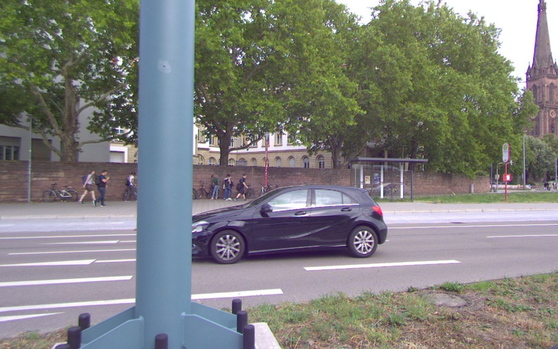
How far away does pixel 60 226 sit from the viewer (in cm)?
1326

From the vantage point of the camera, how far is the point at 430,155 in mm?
38425

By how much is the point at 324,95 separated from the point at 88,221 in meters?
13.4

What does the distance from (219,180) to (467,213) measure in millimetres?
15243

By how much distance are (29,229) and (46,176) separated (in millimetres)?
10285

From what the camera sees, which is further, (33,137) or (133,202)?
(33,137)

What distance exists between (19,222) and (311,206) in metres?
12.4

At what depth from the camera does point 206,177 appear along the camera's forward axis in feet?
84.4

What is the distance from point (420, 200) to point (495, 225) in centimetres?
995

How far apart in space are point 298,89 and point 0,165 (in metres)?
16.6

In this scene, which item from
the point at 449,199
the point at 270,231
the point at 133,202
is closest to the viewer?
the point at 133,202

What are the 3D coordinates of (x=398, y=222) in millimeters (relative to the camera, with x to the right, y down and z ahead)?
(2493, 960, 7812)

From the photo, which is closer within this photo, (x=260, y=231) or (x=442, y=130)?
(x=260, y=231)

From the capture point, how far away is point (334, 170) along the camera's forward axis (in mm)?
31586

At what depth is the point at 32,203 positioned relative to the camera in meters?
18.8

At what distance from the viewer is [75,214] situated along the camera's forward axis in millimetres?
16032

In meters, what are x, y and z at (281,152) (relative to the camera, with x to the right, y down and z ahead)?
(0.52, -3.44, 62.75)

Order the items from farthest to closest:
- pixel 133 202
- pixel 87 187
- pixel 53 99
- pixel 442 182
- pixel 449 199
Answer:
pixel 442 182, pixel 53 99, pixel 449 199, pixel 87 187, pixel 133 202

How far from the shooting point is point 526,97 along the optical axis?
1740 inches

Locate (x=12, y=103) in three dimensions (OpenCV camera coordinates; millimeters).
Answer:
(-15147, -3898, 22323)

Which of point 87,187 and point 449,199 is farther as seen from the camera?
point 449,199

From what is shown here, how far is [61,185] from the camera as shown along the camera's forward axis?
22.0 meters

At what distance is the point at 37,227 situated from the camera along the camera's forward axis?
43.4ft
